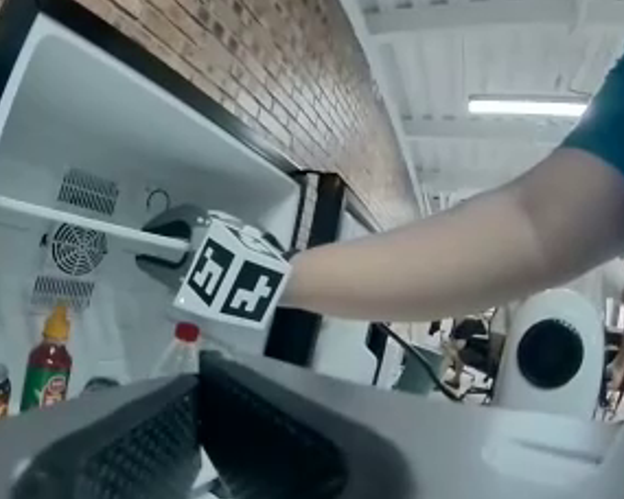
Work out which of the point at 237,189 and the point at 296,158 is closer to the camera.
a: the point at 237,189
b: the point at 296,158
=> a
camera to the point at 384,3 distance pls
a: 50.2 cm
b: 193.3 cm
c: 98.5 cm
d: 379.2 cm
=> b
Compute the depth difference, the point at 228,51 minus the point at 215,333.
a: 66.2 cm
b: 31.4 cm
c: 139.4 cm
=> b
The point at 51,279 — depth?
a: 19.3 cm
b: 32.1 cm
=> b
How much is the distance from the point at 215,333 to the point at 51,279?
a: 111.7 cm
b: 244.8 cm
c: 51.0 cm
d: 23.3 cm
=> d
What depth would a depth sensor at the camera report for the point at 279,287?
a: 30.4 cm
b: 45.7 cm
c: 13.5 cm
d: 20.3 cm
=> a
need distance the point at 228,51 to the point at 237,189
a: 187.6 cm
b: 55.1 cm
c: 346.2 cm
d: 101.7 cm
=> b
